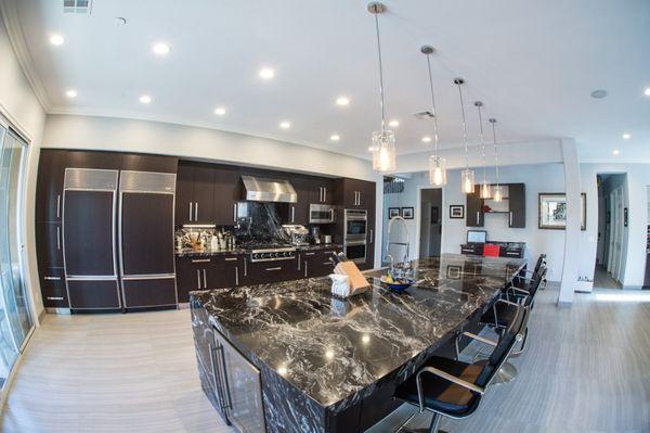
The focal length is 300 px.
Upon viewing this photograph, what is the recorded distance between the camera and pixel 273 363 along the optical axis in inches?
50.2

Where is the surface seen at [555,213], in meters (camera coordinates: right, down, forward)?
(5.05, -0.07, 6.54)

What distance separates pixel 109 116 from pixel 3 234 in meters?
1.86

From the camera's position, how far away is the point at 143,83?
10.4 feet

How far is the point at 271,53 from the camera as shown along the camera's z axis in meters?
2.59

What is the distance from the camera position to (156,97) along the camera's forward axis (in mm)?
3543

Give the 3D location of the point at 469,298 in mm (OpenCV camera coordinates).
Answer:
(1127, 642, 2322)

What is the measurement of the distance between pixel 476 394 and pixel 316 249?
14.1 ft

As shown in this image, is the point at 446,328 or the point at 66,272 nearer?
the point at 446,328

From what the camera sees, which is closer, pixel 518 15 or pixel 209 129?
pixel 518 15

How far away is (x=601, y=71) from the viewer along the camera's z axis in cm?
273

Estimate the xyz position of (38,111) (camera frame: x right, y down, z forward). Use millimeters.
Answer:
(-3400, -1247, 3535)

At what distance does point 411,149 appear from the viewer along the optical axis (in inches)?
239

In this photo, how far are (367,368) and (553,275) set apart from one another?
729cm

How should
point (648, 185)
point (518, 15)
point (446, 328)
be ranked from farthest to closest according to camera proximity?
1. point (648, 185)
2. point (518, 15)
3. point (446, 328)

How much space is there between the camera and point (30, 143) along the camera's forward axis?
344 cm

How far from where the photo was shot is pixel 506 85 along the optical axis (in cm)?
309

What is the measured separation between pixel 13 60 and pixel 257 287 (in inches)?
114

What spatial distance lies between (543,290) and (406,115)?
4.92m

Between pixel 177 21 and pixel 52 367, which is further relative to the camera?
pixel 52 367

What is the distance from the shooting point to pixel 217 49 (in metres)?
2.54

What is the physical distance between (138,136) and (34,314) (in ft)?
8.12

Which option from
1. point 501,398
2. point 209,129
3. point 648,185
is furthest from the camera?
point 648,185
